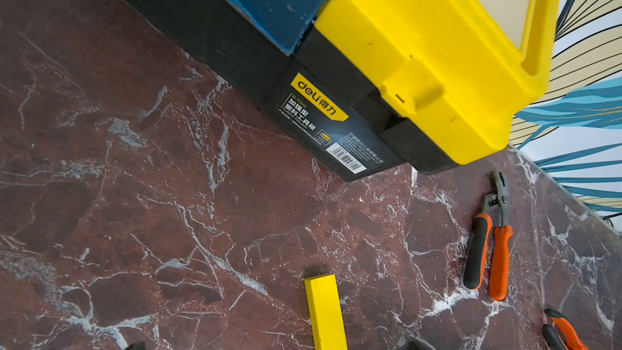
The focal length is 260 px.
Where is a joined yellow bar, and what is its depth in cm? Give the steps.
Pixel: (330, 343)
Edge pixels: (312, 331), (343, 326)
Apparent size = √((343 − 312)² + (331 − 326)²) = 31 px
Real size ≈ 3.2 cm
Depth = focal length × real size ÷ apparent size = 260 × 3.2 ÷ 31 = 26.8 cm
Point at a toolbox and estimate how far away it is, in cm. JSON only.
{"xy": [377, 60], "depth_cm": 15.7}
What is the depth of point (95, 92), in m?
0.227
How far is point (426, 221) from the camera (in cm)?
35.7
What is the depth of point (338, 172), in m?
0.296
